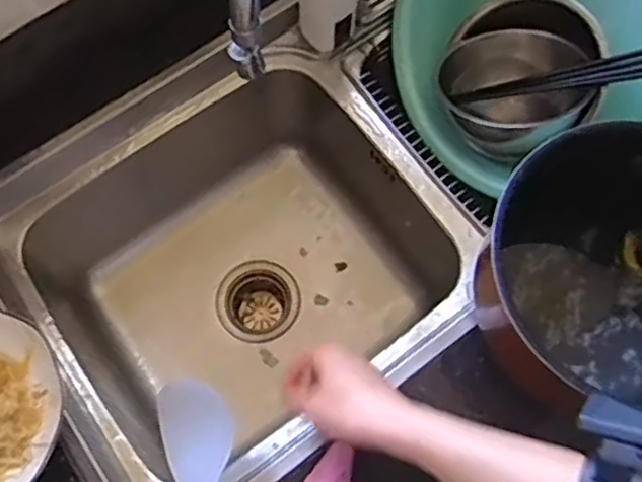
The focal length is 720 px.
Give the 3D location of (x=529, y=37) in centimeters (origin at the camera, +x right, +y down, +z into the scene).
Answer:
(24.0, -23.4, 81.8)

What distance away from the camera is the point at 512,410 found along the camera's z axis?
27.07 inches

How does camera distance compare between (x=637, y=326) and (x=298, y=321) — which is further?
(x=298, y=321)

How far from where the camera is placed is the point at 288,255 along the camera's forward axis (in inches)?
38.42

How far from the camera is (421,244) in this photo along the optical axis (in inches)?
36.01

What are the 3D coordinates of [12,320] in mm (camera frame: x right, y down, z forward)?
(-285, 73, 667)

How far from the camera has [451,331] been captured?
2.235ft

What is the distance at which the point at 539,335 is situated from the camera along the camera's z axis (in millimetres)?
686

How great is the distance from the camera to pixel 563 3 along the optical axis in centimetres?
77.0

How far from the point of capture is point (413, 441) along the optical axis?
50.3 centimetres

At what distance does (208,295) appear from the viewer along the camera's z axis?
3.167ft

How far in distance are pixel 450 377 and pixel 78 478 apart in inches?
14.00

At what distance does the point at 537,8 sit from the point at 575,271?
30.1 cm

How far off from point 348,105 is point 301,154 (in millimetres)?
167

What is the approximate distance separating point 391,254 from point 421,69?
0.244m

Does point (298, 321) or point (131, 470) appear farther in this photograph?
point (298, 321)

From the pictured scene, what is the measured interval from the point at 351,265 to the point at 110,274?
328 mm

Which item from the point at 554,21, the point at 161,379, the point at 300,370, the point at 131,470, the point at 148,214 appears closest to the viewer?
the point at 300,370

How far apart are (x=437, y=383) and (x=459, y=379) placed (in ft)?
0.072

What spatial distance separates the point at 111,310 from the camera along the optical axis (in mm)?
950

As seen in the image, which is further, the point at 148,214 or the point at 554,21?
the point at 148,214

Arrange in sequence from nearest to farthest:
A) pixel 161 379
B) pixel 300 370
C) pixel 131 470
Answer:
pixel 300 370
pixel 131 470
pixel 161 379

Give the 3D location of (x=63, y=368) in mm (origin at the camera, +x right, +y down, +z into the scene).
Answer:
(-257, 127, 722)
